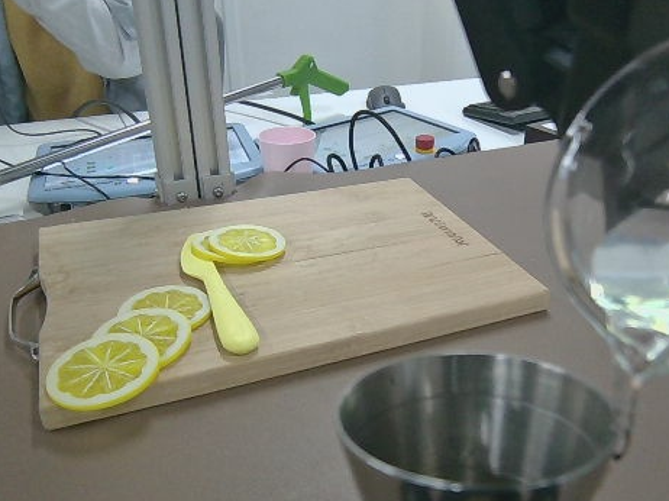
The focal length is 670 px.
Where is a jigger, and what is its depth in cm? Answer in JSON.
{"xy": [480, 453], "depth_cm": 13.2}
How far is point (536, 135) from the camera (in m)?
1.007
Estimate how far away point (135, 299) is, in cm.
44.3
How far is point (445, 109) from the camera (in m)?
1.311
